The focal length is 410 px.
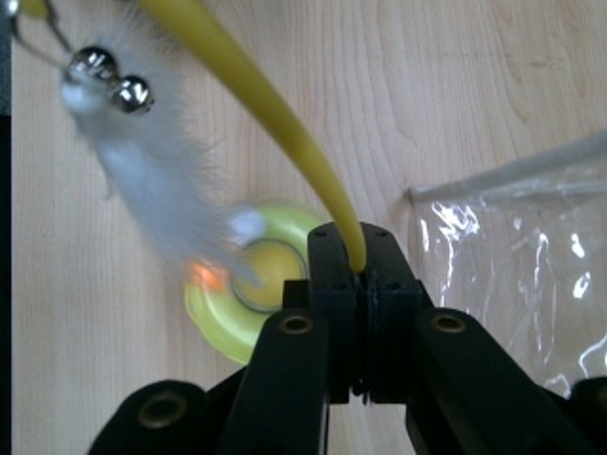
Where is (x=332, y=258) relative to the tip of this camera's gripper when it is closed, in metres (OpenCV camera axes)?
(-0.005, 0.001, -0.014)

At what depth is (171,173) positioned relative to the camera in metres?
0.259

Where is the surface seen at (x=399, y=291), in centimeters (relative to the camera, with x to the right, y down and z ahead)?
(1.9, 1.3, 8.3)

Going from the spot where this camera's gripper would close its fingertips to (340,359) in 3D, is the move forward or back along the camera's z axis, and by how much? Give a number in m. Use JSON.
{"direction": "back", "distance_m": 0.028}

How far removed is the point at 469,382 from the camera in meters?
0.060

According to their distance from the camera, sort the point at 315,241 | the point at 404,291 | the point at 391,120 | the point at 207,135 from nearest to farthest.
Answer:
the point at 404,291 → the point at 315,241 → the point at 207,135 → the point at 391,120

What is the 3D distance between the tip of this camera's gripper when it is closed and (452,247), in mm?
202

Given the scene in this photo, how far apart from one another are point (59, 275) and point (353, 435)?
8.11 inches

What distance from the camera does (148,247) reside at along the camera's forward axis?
0.258m

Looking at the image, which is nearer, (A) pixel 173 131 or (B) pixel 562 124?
(A) pixel 173 131

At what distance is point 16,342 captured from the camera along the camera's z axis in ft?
0.783

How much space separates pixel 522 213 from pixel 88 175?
30.2 centimetres

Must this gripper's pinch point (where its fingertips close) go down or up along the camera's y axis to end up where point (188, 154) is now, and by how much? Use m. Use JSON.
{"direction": "up", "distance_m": 0.053}

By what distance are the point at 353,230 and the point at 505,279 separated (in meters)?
0.249

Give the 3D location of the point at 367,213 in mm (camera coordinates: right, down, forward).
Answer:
(44, -10, 285)

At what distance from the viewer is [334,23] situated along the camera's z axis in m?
0.300

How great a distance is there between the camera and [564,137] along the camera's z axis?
31.9 cm

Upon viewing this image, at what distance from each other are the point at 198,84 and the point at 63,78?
0.082 metres

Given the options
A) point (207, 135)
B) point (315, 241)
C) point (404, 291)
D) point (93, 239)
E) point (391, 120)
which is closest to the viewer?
point (404, 291)

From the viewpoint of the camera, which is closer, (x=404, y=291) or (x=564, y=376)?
(x=404, y=291)

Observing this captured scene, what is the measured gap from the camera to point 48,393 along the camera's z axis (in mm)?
238

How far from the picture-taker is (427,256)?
0.287m

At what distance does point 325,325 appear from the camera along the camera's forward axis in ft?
0.245

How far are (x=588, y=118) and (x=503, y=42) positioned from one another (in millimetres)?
93

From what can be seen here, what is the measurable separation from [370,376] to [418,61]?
0.922ft

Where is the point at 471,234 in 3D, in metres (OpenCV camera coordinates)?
(0.122, 0.005, 0.295)

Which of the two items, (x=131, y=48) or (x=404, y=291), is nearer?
(x=404, y=291)
